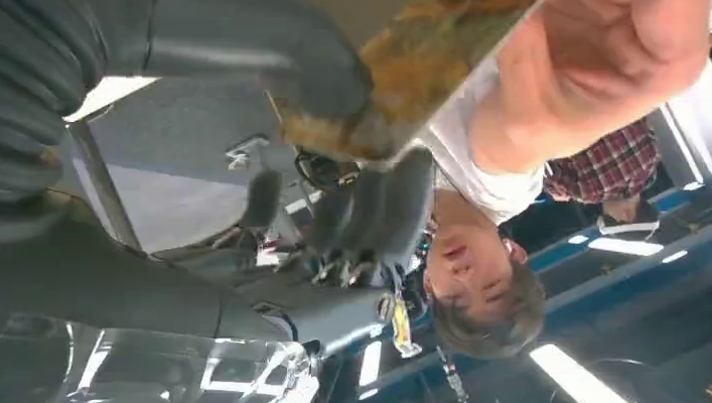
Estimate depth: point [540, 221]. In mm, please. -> 5686 mm
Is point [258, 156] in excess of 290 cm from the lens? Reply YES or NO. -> YES
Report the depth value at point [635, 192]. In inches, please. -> 84.3 in
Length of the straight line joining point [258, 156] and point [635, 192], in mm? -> 2901 mm
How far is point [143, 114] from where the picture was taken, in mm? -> 2397 mm
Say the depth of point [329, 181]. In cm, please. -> 226.0 cm
